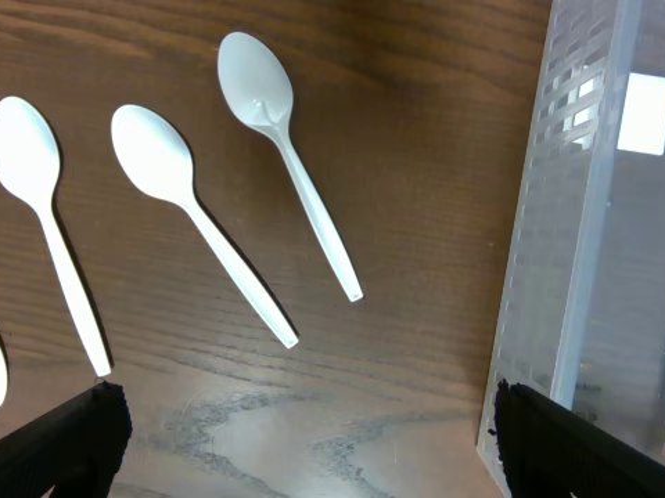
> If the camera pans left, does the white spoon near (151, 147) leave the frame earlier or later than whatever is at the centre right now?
later
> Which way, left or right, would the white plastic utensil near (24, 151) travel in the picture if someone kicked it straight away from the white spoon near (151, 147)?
left
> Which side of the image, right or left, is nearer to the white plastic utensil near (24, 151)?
left
